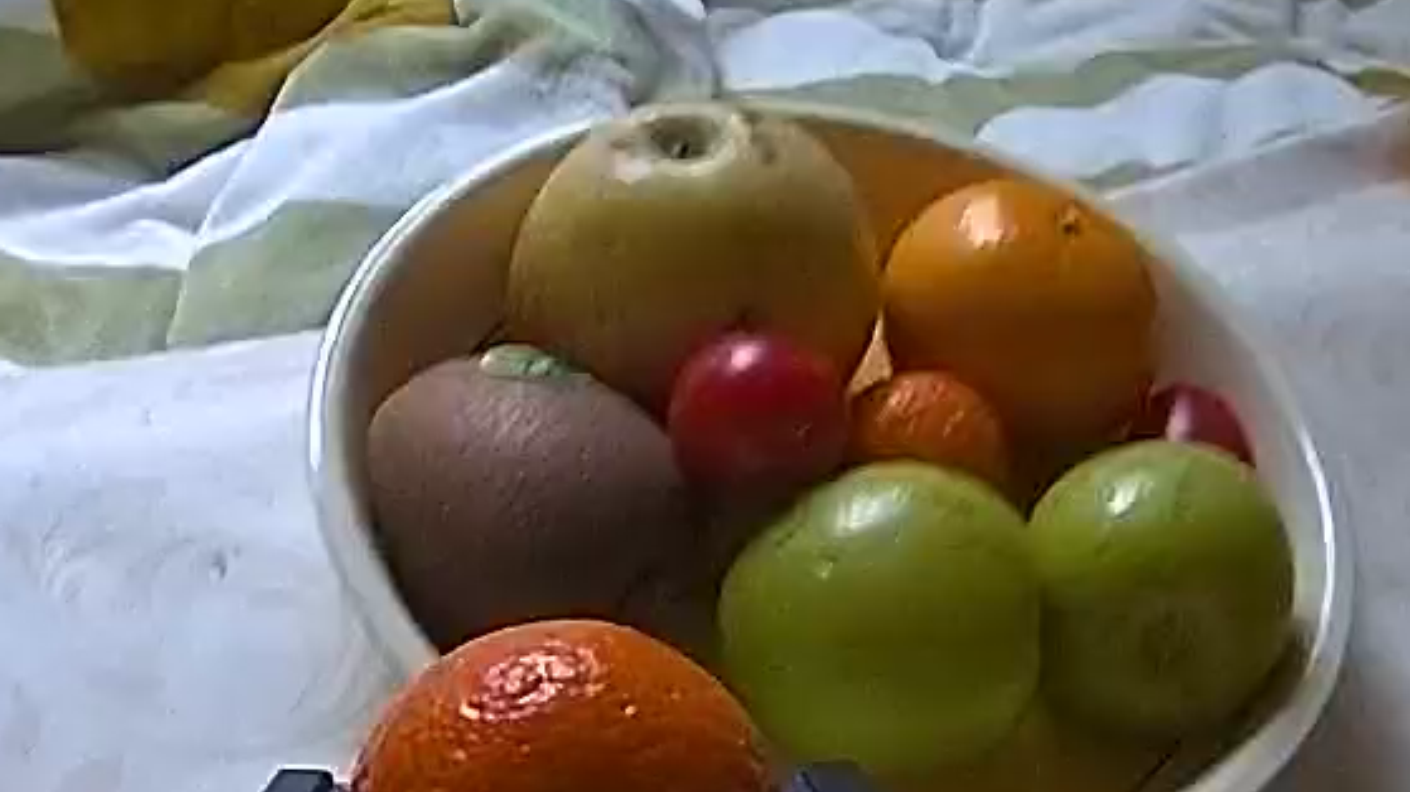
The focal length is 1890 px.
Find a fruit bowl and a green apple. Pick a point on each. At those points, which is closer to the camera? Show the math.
Fruit bowl: at (422, 293), depth ≈ 37.1 cm
Green apple: at (886, 634), depth ≈ 29.8 cm
Compare the depths: 29.8 < 37.1
Closer: green apple
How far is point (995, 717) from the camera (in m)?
0.30
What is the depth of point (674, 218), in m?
0.34
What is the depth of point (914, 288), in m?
0.37
